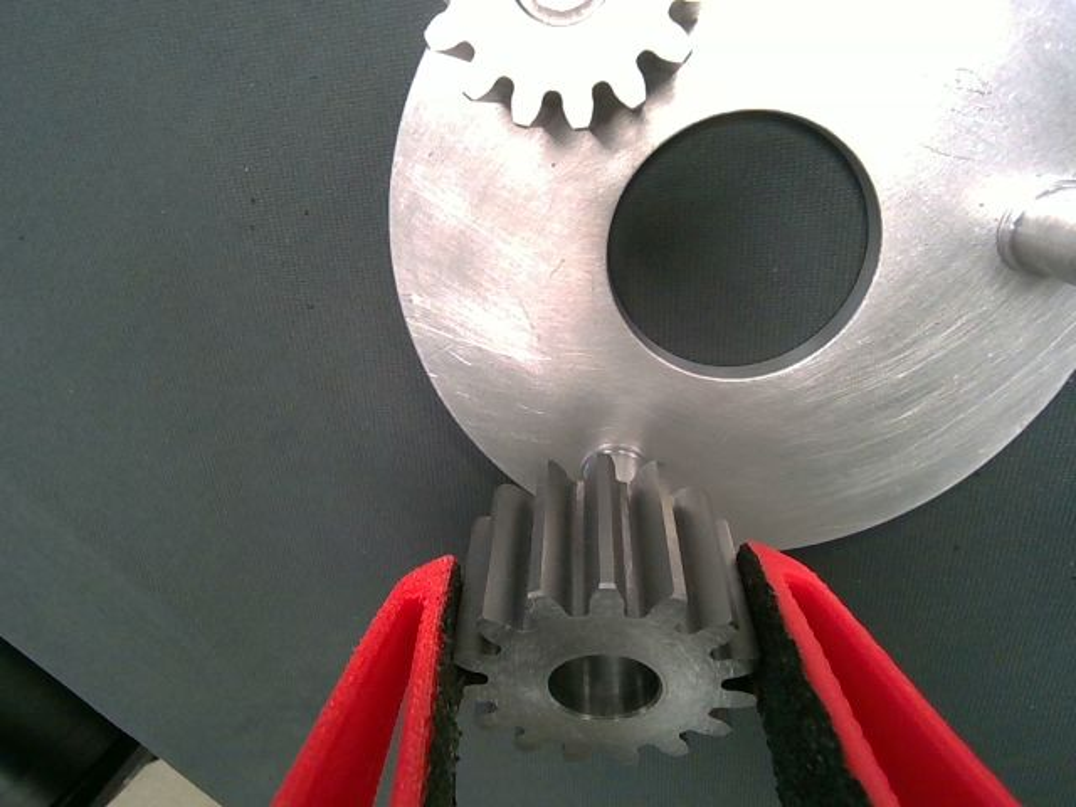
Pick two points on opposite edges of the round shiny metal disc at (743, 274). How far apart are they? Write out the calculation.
True size ≈ 12.1 cm
Endpoints: (395, 274), (1017, 274)
Apparent size = 1017 - 395 = 622 px
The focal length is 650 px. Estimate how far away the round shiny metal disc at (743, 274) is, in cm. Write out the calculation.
Distance = focal length × true size / apparent size = 650 × 12.1 / 622 = 12.6 cm
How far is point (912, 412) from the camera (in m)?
0.134
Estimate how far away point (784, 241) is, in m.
0.129
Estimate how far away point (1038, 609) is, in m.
0.157
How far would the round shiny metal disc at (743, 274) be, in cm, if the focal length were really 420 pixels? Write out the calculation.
Distance = focal length × true size / apparent size = 420 × 12.1 / 622 = 8.2 cm
